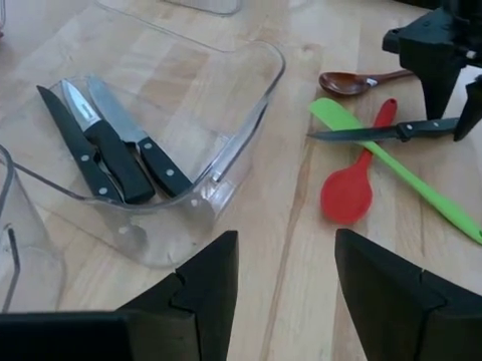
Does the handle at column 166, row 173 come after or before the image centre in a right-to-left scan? after
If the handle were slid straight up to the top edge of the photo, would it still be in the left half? yes
